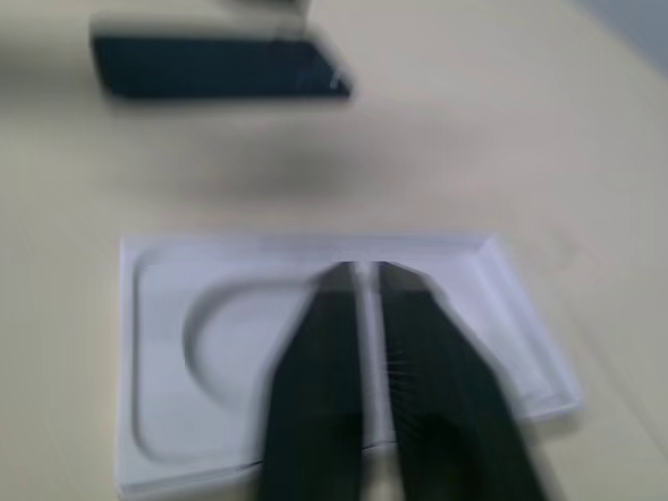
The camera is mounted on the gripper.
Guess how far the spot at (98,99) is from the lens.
It's roughly 26.5 cm from the lens.
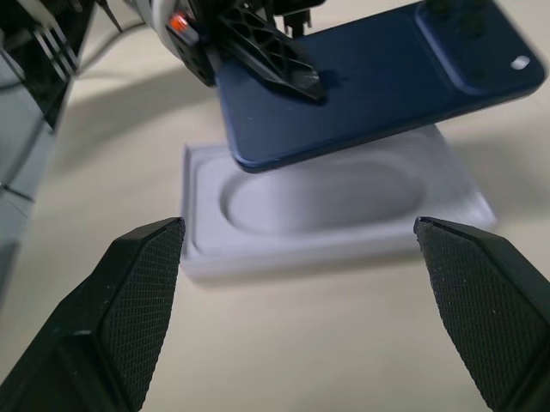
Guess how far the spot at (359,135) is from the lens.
It's roughly 14.9 cm from the lens.
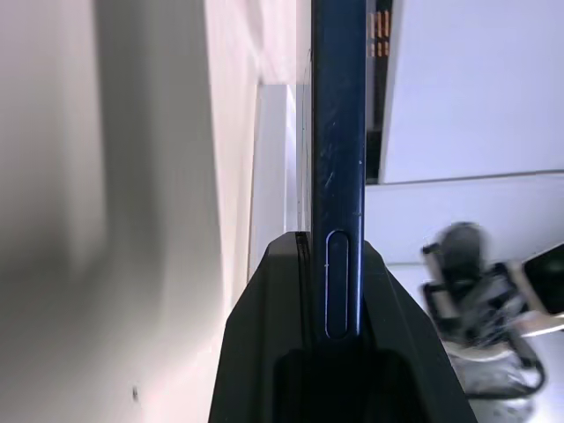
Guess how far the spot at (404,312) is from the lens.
It's roughly 6.8 cm from the lens.
